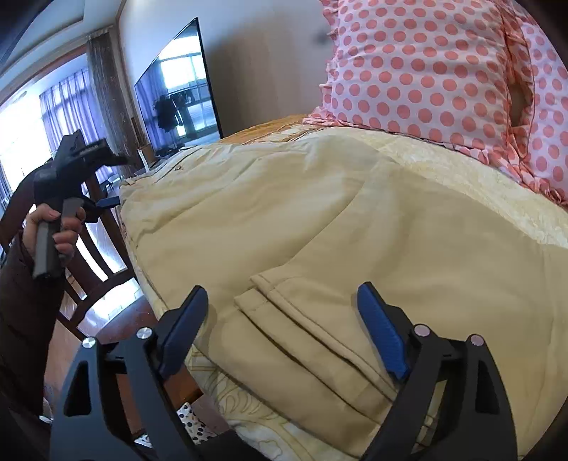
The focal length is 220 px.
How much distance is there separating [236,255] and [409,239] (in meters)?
0.13

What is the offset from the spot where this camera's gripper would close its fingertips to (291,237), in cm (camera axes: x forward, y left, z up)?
(2.9, -0.5, 3.2)

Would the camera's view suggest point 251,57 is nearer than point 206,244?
No

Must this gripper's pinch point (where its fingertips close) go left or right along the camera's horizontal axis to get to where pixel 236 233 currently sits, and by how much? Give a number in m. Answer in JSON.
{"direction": "left", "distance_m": 0.038}

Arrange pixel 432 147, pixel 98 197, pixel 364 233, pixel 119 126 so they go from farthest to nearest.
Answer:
pixel 119 126, pixel 98 197, pixel 432 147, pixel 364 233

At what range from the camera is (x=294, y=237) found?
0.16m

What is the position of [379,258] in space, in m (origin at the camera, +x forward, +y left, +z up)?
(0.133, -0.063, -0.018)

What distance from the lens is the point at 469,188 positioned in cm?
18.9

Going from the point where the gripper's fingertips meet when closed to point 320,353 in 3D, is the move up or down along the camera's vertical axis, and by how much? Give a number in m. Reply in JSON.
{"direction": "down", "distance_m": 0.019}

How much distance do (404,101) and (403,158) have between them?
0.16m

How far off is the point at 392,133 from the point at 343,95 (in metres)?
0.14

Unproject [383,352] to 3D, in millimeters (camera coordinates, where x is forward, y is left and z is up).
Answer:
(75, -42, -51)

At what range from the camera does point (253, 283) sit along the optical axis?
126mm

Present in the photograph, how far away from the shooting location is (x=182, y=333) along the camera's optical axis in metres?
0.08

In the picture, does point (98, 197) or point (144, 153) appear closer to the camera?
point (98, 197)

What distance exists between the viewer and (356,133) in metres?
0.37

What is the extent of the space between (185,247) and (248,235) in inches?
2.09

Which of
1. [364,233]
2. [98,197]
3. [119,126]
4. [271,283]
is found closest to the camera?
[271,283]

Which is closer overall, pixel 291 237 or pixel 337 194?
pixel 291 237

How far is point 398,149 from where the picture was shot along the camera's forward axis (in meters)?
0.29

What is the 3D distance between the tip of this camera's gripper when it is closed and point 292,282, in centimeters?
1.3

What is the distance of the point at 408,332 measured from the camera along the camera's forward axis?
0.07m

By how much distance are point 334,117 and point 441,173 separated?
0.33 m

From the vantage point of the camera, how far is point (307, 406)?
0.07 metres

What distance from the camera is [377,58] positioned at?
1.031 feet

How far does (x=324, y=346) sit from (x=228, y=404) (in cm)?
5.9

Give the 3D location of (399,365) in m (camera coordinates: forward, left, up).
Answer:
(0.061, -0.043, -0.049)
